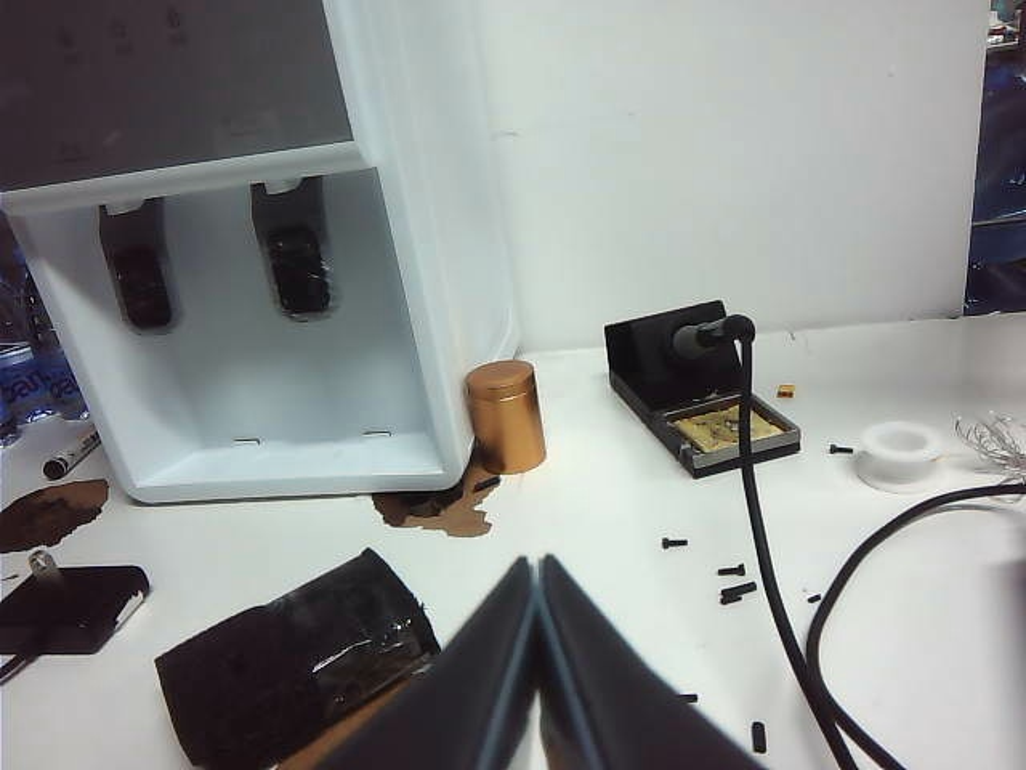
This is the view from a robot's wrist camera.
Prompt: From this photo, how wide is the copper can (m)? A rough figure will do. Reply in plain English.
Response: Looks like 0.04 m.

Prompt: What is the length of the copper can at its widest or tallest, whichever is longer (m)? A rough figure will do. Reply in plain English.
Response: 0.07 m, roughly.

